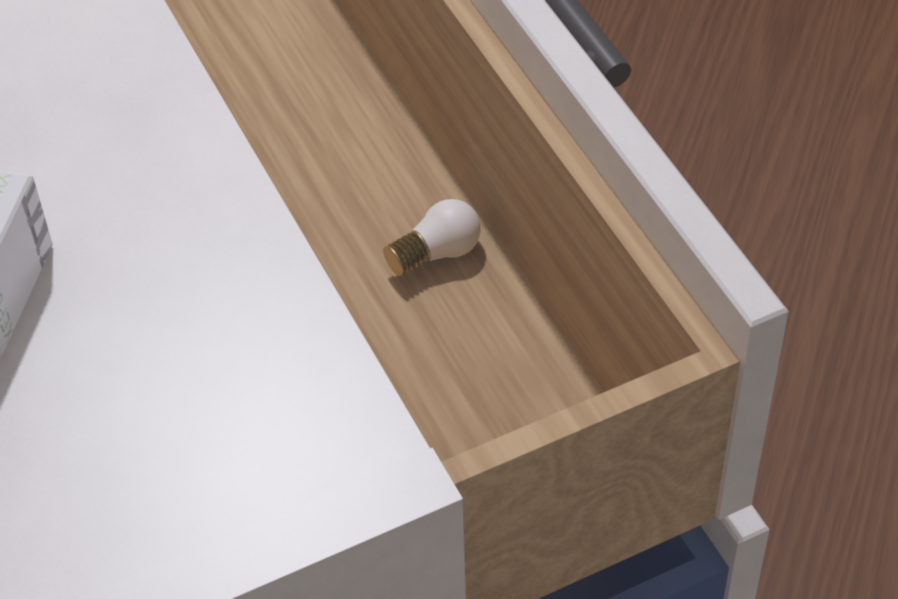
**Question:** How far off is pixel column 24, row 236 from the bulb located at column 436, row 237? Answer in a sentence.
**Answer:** A string stretched from the bulb located at column 436, row 237 to pixel column 24, row 236 would measure 18.5 cm.

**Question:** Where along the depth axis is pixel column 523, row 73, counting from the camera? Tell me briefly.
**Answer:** The depth of pixel column 523, row 73 is 59.4 cm.

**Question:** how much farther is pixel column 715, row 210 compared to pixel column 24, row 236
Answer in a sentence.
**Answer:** The front-to-back separation from pixel column 24, row 236 back to pixel column 715, row 210 is 83.8 cm.

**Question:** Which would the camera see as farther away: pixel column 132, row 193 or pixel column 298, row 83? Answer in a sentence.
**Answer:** Between pixel column 132, row 193 and pixel column 298, row 83, the object deeper in the scene is pixel column 298, row 83.

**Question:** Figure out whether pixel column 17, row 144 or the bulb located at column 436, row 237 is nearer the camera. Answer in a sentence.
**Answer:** From the camera's viewpoint, the closer of the bulb located at column 436, row 237 and pixel column 17, row 144 is pixel column 17, row 144.

